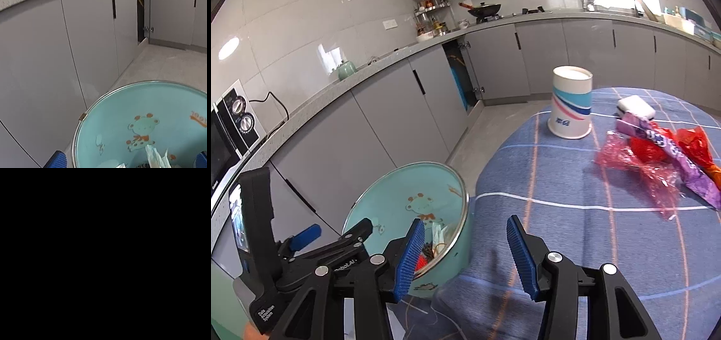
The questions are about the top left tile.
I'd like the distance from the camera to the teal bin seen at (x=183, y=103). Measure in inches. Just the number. 9.6
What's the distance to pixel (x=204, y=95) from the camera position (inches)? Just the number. 8.3
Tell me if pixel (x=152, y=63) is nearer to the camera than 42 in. no
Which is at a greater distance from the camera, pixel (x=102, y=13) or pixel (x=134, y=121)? pixel (x=102, y=13)
